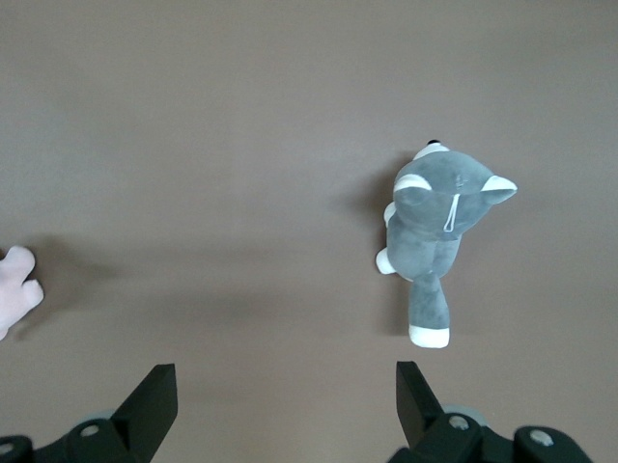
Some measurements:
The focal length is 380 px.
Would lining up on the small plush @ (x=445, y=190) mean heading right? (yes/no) yes
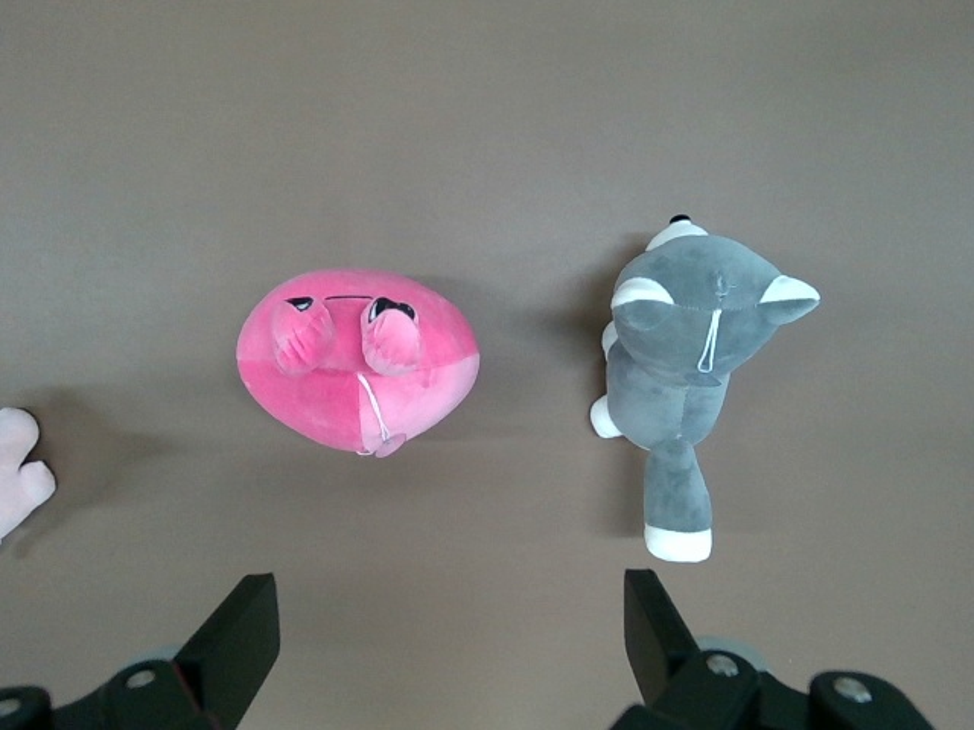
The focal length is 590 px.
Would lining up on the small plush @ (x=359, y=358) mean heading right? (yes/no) no
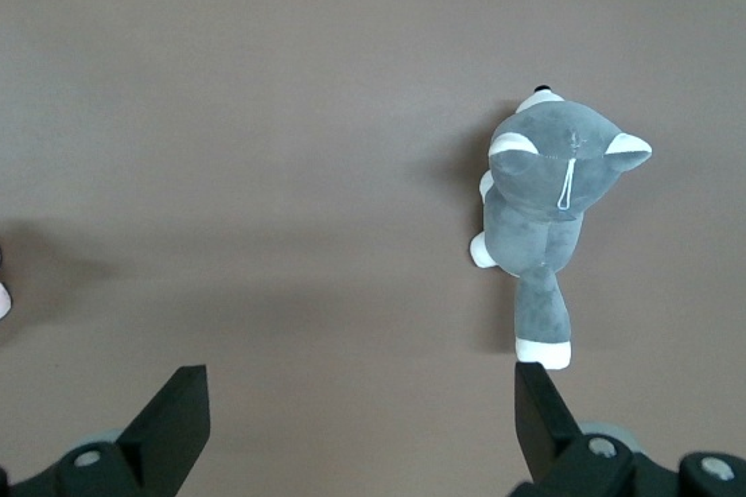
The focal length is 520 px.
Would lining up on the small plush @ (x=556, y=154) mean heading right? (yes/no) yes
